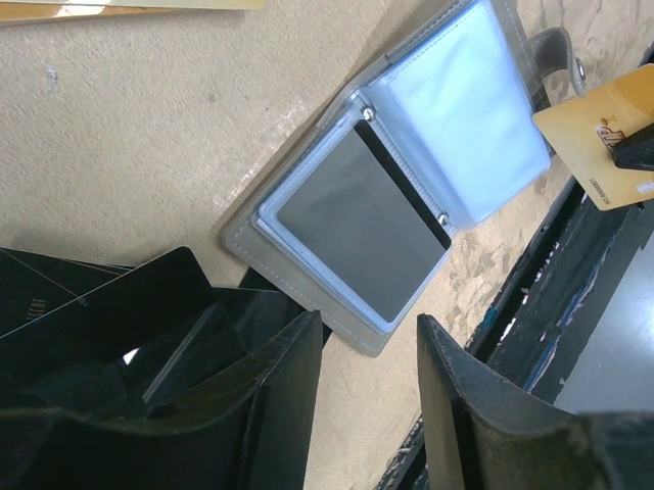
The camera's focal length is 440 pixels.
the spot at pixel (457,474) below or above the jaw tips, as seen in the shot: below
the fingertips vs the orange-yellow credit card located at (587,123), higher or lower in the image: lower
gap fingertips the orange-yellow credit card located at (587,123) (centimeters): 14.1
